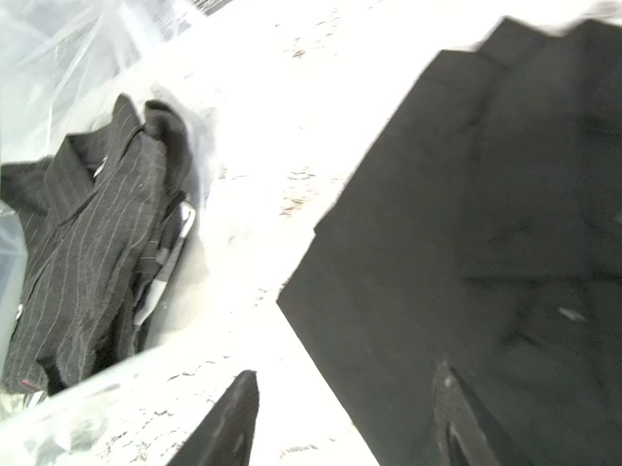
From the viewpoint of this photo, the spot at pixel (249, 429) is 9.3 cm away.
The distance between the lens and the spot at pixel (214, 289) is 27.8 cm.
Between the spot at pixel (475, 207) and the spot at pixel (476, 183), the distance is 1.4 cm.
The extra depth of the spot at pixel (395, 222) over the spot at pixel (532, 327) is 4.8 cm.
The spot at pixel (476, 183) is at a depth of 17.6 cm.
